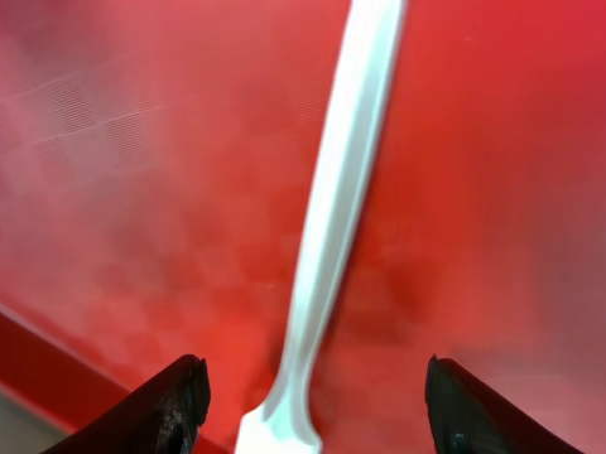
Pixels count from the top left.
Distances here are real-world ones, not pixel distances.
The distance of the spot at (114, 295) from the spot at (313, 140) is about 8.2 cm.
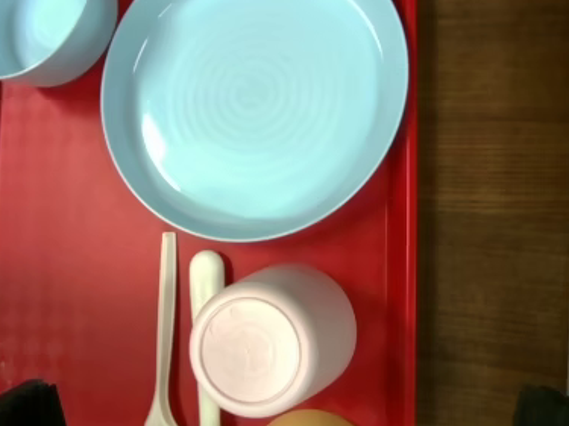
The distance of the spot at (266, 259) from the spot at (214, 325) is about 9.1 cm.
